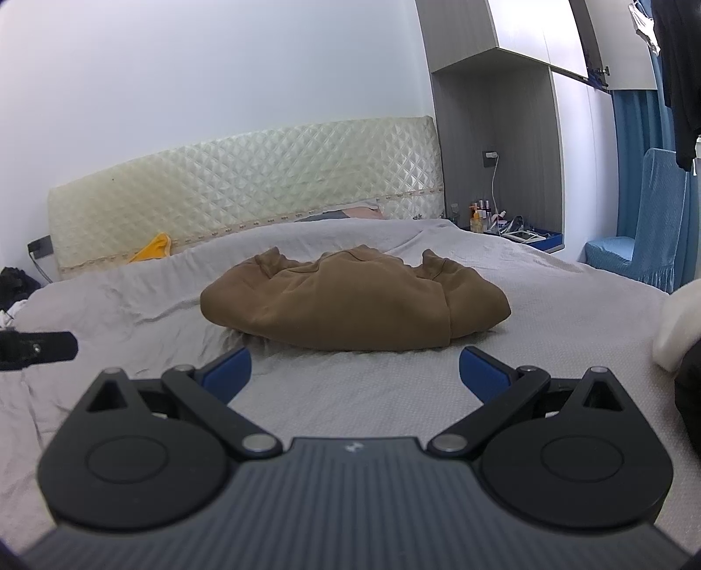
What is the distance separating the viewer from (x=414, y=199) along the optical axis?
4.931ft

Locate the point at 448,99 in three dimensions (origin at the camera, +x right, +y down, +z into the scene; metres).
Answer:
(0.495, -0.945, 1.486)

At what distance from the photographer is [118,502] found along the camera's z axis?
1.32 inches

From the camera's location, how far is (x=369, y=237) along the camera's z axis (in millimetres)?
956

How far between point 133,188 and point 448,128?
4.948 feet

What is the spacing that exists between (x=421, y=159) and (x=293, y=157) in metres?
0.62

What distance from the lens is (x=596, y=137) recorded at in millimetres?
1397

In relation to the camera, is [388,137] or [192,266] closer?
[192,266]

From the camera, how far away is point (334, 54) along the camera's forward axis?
4.154 feet

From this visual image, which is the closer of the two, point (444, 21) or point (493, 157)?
point (444, 21)

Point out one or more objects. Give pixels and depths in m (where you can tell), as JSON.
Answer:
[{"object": "cluttered bedside shelf", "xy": [511, 234]}, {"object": "wardrobe", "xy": [495, 153], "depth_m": 1.653}, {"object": "garment", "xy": [351, 302]}, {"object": "headboard", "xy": [245, 189], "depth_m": 1.220}]

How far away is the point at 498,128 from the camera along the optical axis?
1584 millimetres

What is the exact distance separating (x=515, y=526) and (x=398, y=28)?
1.89 metres

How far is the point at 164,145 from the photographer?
1086 mm

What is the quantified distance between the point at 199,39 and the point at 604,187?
7.630 ft

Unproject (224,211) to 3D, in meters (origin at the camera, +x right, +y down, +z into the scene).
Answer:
(-0.519, -0.263, 1.204)

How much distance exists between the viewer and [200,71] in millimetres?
1069
